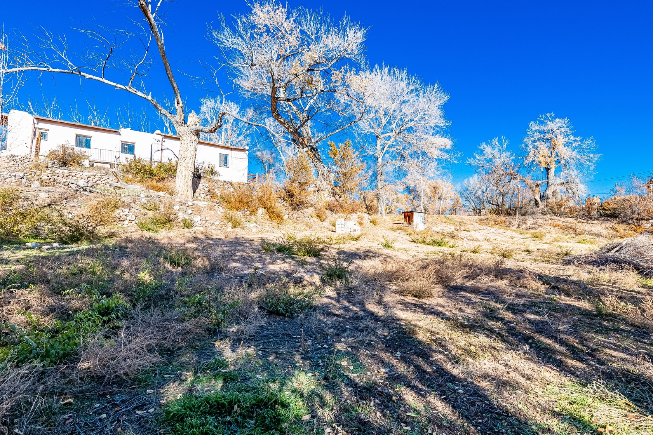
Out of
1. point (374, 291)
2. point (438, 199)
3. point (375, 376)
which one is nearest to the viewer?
point (375, 376)

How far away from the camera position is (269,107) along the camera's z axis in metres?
20.3

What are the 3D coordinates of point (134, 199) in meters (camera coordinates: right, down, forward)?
(-7.62, -0.70, 12.50)

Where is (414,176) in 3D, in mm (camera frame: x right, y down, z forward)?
(7187, -3262, 26364)

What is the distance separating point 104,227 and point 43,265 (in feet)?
20.3

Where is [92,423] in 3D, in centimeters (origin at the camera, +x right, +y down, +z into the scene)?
(-140, 123, 182)

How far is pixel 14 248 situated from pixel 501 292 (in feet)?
30.7

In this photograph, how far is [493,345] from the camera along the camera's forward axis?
3.18m

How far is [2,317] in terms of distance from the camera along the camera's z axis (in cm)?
276

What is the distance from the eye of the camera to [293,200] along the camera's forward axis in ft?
56.0

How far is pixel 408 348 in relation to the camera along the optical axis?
3.06 meters

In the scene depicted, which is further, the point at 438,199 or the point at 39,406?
the point at 438,199

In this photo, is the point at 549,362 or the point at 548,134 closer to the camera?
the point at 549,362

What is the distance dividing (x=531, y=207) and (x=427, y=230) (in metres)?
14.0

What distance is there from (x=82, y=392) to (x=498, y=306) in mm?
4648

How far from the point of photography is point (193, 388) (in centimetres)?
224

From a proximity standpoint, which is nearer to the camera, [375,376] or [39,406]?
[39,406]

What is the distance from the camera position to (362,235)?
13.1 meters

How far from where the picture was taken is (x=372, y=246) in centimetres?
1016

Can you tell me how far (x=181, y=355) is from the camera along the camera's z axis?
275 centimetres

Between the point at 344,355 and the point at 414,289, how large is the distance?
7.42 feet

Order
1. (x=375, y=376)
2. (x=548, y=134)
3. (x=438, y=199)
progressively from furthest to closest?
(x=438, y=199) > (x=548, y=134) > (x=375, y=376)

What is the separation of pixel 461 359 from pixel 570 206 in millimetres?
25158
